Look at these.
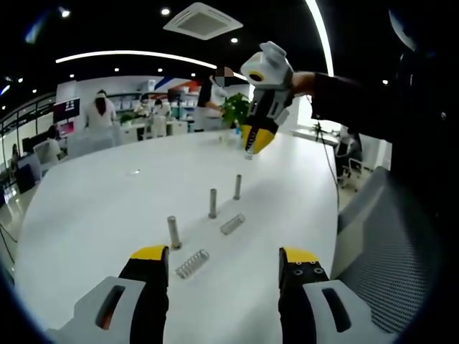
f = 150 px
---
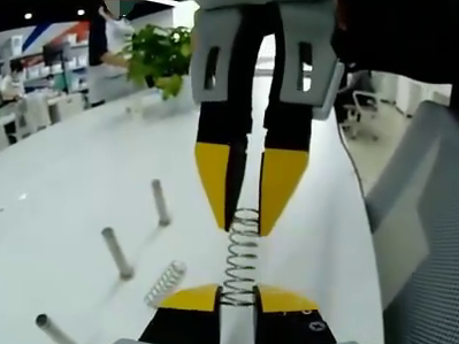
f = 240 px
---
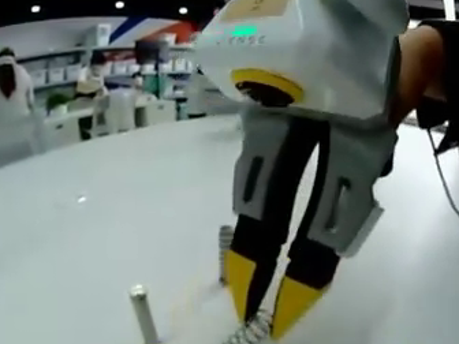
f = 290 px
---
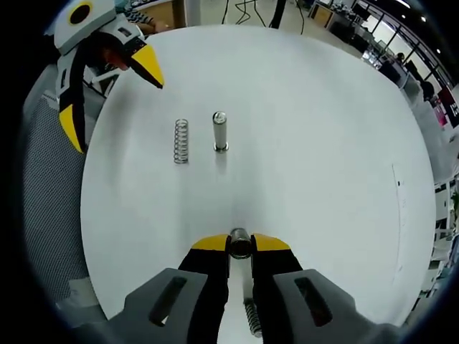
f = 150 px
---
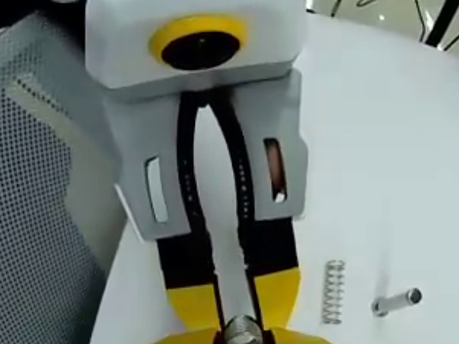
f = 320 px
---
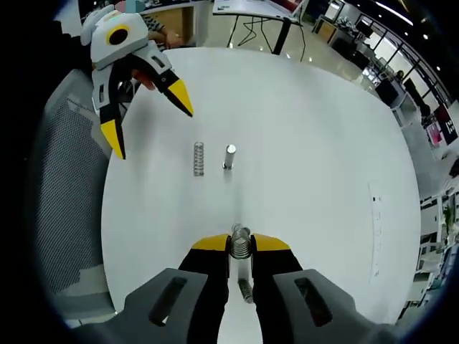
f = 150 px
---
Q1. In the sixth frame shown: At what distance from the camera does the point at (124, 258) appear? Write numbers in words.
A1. Sixteen centimetres

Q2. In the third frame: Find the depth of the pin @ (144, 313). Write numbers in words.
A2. Seventeen centimetres

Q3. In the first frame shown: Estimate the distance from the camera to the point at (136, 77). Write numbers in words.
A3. Three hundred thirty-two centimetres

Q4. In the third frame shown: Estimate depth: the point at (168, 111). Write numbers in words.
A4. Three hundred thirty-six centimetres

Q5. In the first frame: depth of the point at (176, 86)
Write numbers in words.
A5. Four hundred nineteen centimetres

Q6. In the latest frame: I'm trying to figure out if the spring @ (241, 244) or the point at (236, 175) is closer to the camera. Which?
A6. The spring @ (241, 244)

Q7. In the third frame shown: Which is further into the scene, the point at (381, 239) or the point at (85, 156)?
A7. The point at (85, 156)

